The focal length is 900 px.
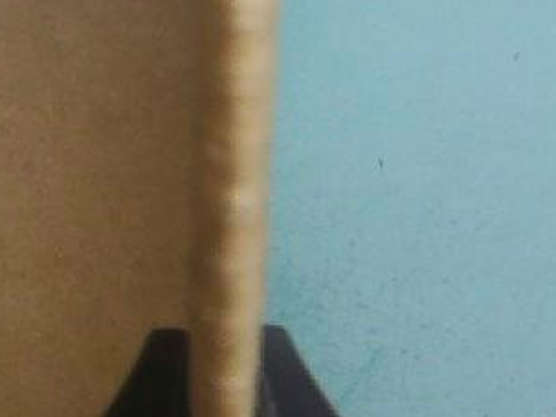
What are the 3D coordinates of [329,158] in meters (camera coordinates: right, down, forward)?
(0.024, -0.024, 0.435)

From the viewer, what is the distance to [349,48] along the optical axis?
1.487ft

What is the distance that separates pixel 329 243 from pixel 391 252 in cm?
2.9

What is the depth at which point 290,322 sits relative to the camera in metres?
0.41

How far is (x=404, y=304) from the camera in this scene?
41.6 cm

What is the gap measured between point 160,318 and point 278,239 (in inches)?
9.68

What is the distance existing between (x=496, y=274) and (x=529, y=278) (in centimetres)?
1.4

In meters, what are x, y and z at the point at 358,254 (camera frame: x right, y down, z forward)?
(0.037, 0.021, 0.422)

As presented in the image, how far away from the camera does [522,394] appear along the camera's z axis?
1.333ft

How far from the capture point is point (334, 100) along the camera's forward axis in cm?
44.4

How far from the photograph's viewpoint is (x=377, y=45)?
0.45 m

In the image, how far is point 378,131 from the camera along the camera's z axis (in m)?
0.44

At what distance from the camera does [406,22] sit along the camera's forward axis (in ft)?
1.50

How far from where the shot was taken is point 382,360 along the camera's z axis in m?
0.41

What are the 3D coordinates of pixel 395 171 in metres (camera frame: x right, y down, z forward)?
(0.055, -0.018, 0.435)

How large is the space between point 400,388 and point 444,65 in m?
0.16
